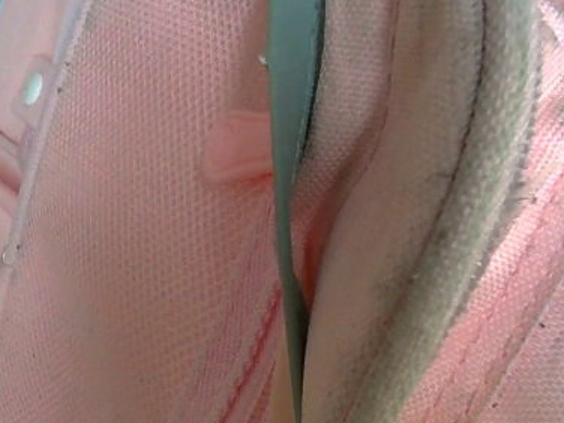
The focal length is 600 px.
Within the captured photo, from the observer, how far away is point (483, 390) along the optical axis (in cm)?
8.0

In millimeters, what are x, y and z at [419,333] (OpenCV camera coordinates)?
(15, 14, 65)

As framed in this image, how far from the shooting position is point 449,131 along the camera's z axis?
68 millimetres

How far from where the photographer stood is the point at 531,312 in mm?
80

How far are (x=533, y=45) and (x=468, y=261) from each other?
25mm

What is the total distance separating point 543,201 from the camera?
79 millimetres

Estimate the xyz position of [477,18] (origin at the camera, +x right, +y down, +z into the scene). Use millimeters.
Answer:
(22, -22, 69)

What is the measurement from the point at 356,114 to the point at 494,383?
0.04 metres

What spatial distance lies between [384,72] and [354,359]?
0.04 metres

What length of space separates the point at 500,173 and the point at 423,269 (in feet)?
0.04

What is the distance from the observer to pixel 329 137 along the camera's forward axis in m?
0.08

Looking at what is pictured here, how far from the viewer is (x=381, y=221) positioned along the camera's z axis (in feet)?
0.24

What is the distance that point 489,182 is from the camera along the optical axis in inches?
2.55

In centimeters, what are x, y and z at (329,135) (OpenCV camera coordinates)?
(0.7, -1.1, 8.4)

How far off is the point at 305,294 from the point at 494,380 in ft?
0.10

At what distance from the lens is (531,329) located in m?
0.08

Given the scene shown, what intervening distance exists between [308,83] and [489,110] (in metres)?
0.03

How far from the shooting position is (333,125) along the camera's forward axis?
8.4cm
